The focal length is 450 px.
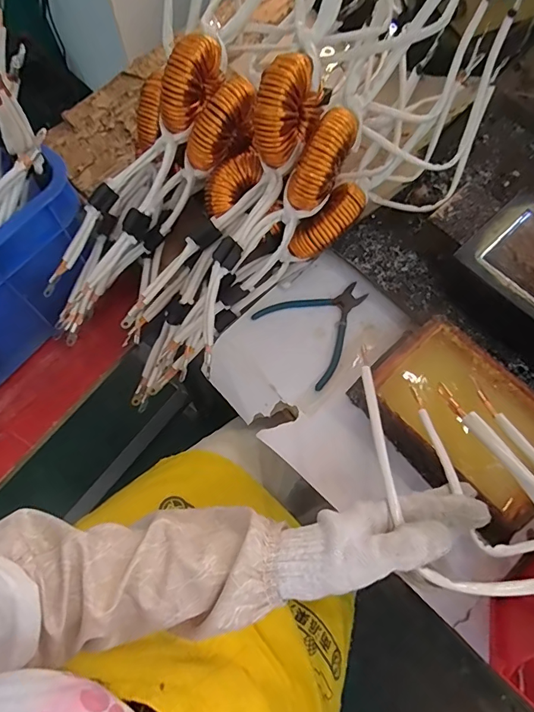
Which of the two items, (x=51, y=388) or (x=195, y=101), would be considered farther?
(x=51, y=388)

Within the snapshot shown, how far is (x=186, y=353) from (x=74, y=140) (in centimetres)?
42.2

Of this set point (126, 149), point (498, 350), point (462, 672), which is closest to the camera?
point (498, 350)

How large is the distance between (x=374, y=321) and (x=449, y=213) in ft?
0.52

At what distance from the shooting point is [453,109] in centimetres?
63.3

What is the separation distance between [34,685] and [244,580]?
14.1 centimetres

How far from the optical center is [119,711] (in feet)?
0.80

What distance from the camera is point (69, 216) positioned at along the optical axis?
0.55 meters

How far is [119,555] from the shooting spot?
13.36 inches

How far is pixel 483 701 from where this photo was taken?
3.570 ft

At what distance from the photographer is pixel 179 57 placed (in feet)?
1.64

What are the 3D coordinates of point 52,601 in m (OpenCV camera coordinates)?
(-0.151, 0.173, 0.316)

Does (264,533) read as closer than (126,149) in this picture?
Yes

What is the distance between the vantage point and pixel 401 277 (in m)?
0.60

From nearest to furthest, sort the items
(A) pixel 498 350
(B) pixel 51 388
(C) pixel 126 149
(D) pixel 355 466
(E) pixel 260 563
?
(E) pixel 260 563, (D) pixel 355 466, (A) pixel 498 350, (B) pixel 51 388, (C) pixel 126 149

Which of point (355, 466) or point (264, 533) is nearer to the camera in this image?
point (264, 533)

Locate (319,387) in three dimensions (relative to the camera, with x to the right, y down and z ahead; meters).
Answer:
(0.063, 0.038, 0.540)

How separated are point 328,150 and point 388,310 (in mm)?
214

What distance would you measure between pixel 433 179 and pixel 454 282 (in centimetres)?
18.1

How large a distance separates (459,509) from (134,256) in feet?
1.65

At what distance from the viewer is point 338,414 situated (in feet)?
1.73

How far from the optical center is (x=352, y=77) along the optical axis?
1.607 ft

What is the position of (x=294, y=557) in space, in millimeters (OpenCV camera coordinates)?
(20, 150, 333)
